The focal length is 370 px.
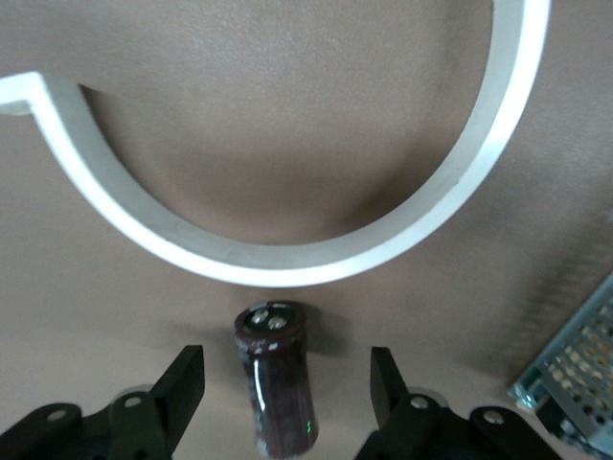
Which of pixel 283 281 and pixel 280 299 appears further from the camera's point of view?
pixel 280 299

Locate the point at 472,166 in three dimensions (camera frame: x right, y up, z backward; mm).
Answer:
(54, 22, -122)

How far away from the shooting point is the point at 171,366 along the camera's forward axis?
13.6 cm

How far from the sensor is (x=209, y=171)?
0.15 m

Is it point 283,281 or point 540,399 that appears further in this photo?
point 540,399

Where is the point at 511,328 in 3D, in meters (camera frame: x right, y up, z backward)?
(0.090, -0.042, -0.164)

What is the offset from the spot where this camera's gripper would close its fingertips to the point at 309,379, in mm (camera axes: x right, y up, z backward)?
(10, -8, -13)

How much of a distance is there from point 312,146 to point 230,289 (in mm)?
72

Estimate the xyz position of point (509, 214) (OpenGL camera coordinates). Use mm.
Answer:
(80, 8, -149)

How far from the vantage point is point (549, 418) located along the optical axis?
0.520ft

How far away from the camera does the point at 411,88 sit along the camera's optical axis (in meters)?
0.14

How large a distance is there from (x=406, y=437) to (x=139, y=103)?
14.2 centimetres

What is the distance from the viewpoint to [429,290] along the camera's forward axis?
0.526ft

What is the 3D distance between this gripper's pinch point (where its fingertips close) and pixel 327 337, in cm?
2.4

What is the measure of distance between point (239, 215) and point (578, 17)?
0.14 metres

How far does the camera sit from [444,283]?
0.521ft

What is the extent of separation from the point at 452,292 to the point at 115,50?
0.16m

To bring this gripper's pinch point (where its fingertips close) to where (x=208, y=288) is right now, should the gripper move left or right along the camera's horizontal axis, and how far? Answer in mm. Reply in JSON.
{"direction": "left", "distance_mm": 34}

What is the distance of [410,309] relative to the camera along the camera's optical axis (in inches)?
6.43

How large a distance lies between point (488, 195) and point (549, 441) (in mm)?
133

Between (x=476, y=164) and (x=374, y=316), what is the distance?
0.08 meters

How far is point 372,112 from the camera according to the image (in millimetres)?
138

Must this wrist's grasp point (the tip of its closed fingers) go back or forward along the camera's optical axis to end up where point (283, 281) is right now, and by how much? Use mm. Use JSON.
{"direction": "back", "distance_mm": 28}

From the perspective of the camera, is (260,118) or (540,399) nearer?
(260,118)

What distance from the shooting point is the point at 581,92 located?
134mm
